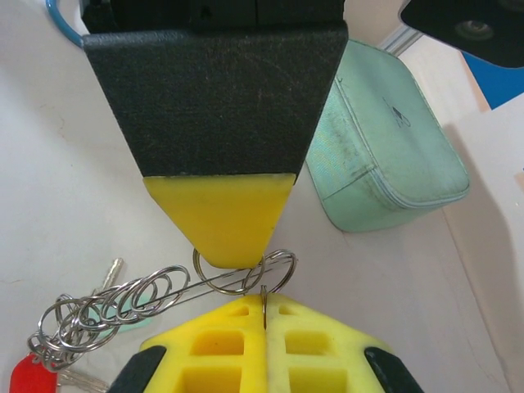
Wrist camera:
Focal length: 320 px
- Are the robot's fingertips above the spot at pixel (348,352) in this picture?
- yes
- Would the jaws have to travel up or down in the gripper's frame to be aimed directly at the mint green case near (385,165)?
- down
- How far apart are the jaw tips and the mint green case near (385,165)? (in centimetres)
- 29.7 centimetres
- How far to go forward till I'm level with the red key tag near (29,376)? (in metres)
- 0.048 metres
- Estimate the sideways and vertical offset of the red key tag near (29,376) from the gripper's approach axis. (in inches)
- 5.3 inches to the left; 4.1 inches down
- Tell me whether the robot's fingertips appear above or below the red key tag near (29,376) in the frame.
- above
